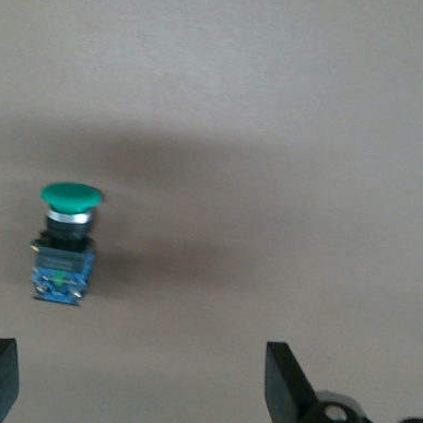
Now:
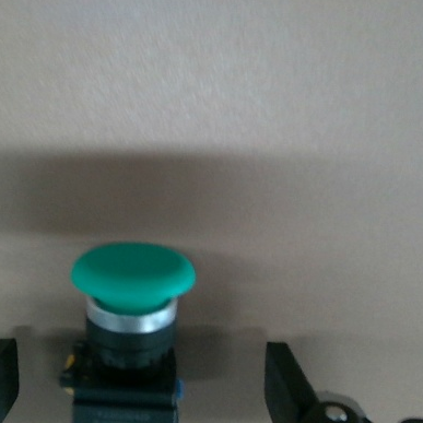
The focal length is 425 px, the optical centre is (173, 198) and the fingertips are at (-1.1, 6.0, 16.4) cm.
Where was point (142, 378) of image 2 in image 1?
[70, 245]
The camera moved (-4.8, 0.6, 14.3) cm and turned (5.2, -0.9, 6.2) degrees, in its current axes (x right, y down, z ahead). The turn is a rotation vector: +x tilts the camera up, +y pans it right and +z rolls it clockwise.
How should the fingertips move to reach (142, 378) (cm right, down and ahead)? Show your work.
Match in image 1: (70, 245)
Lens distortion: small
With the camera's turn undone = (70, 245) rotated by (-5.2, 0.9, -6.2) degrees = (83, 295)
Disparity in y = 295 - 378 = -83 px
Pixels from centre = 295 - 198 = 97 px
Depth = (focal length * move down - pixels from centre * move ahead) / disparity = (425 * 0.6 - 97 * 14.3) / (-83) = (255 - 1387.1) / (-83) = -1132.1 / (-83) = 13.6 cm
Right of the camera = (x - centre x) * depth / focal length = (142 - 173) * 13.6 / 425 = -1.0 cm
Down from the camera = (y - centre y) * depth / focal length = (378 - 198) * 13.6 / 425 = 5.8 cm
From the fingertips = (right, down, depth) - fingertips = (-1.0, 5.8, 13.6) - (-1.1, 6.0, 16.4) = (0.1, -0.2, -2.8) cm
Is that point where the fingertips would close? maybe
